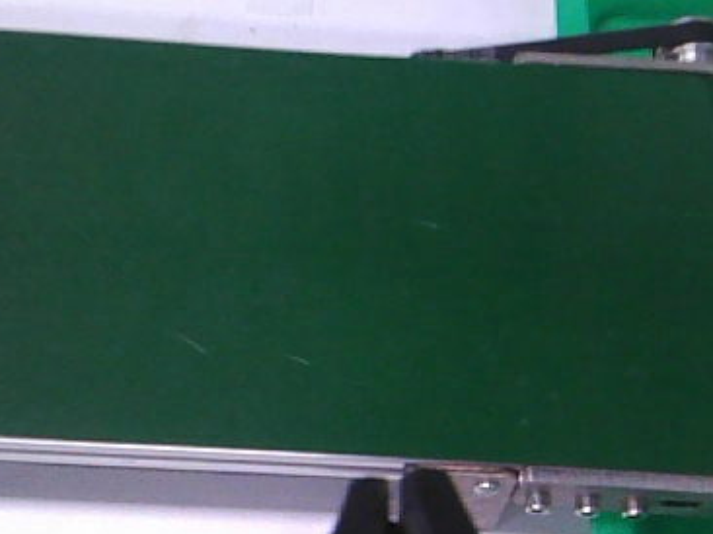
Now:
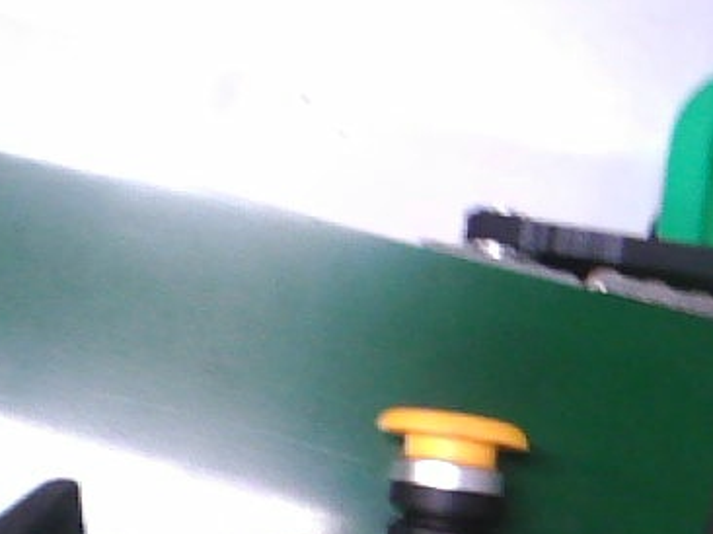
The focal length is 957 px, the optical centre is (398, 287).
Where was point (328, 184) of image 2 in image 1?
hidden
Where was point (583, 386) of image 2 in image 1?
[526, 130]
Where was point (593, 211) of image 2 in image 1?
hidden
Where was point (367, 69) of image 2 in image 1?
[305, 3]
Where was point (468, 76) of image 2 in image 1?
out of view
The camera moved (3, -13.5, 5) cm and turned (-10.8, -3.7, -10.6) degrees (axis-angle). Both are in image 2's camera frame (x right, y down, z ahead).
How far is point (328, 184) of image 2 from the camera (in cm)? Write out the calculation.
Same point in image 1: hidden, so can't triangulate
Depth by eye ≈ 35.6 cm
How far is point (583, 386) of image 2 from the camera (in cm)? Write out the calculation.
Same point in image 1: (526, 130)
Lens distortion: small
Without the rotation = (526, 130) rotated by (10.8, 3.7, 10.6) degrees = (643, -31)
Parallax in y = -31 - 386 = -417 px
Pixels from centre = -31 - 287 = -318 px
Depth = (focal length * move down - pixels from centre * move ahead) / parallax = (957 * (-13.5) - (-318) * 5) / (-417) = (-12919.5 - (-1590)) / (-417) = -11329.5 / (-417) = 27.2 cm
